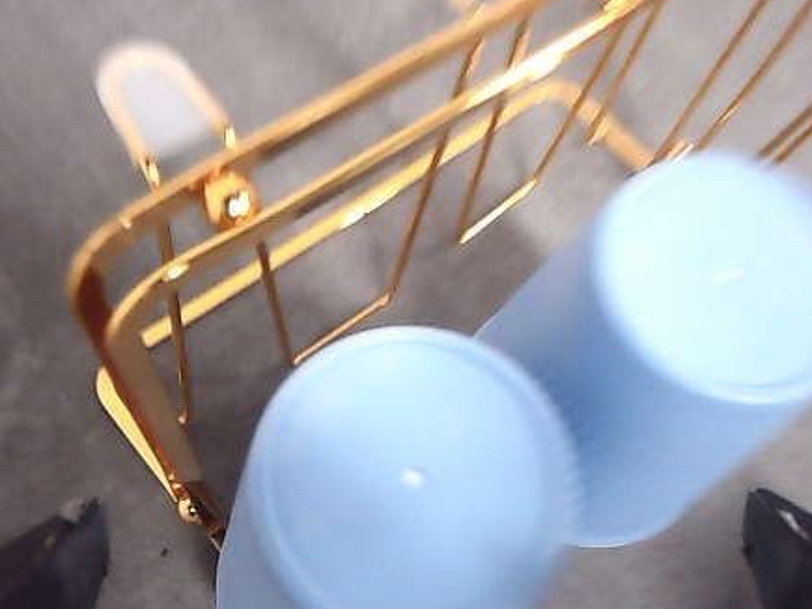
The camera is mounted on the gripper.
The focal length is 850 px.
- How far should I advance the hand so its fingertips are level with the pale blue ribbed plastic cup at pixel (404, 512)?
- Approx. 0.7 inches.
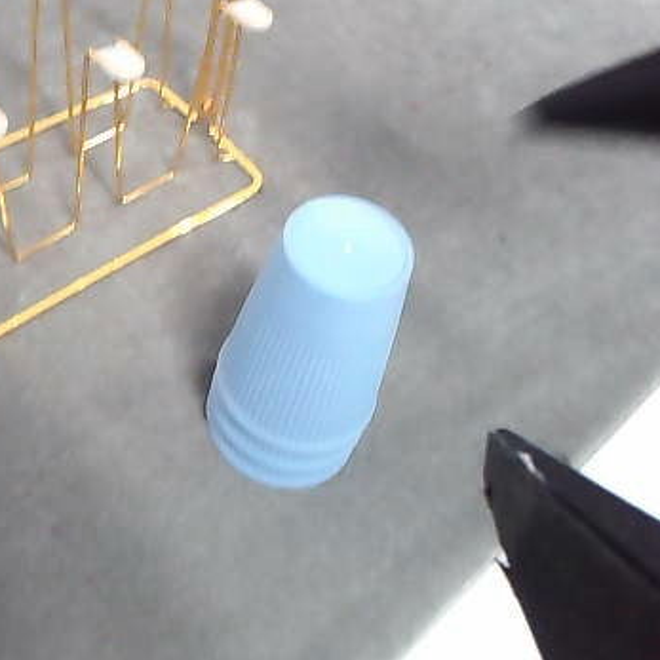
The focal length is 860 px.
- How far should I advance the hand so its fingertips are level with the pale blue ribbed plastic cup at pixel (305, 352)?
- Approx. 9.2 inches.
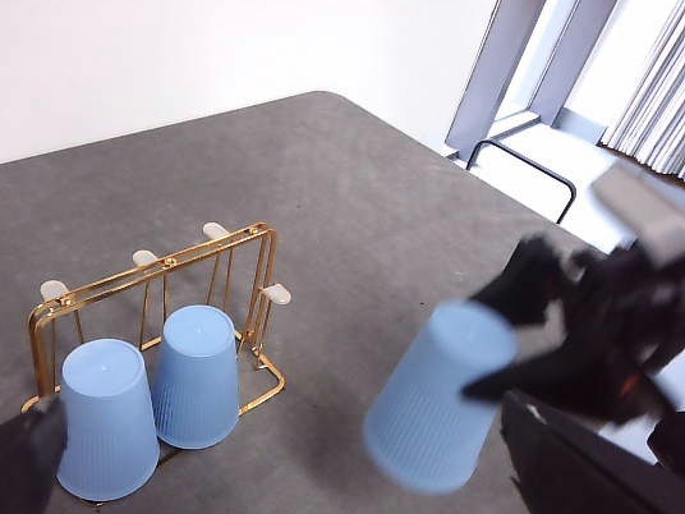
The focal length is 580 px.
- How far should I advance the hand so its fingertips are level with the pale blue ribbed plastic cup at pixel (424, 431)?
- Approx. 9.3 inches.
